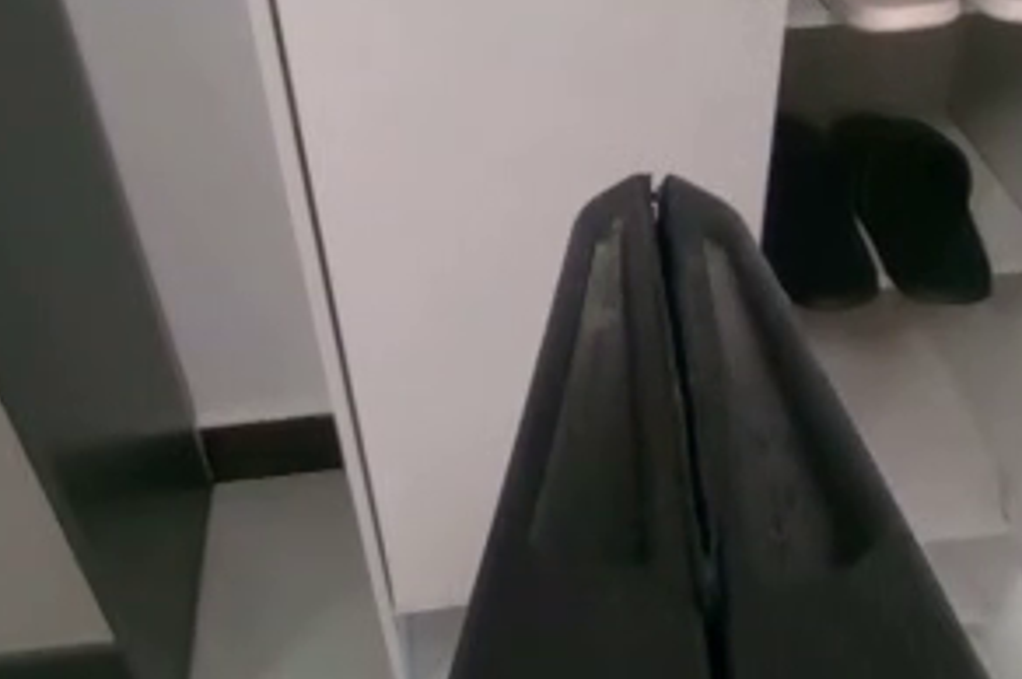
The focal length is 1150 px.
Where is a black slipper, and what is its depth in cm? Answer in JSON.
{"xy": [904, 162], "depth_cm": 79.6}
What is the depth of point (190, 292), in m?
0.92
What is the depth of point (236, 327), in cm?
94.3
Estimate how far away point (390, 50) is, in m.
0.53
